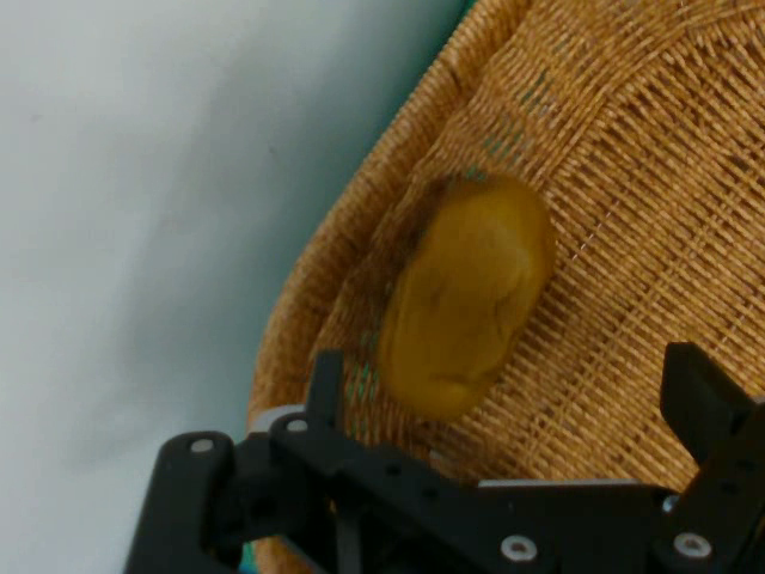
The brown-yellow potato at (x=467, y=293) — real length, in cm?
9.1 centimetres end to end.
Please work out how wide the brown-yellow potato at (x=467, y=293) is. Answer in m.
Around 0.046 metres, I'd say.
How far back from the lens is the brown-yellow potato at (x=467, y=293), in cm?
Approximately 24.7 centimetres.
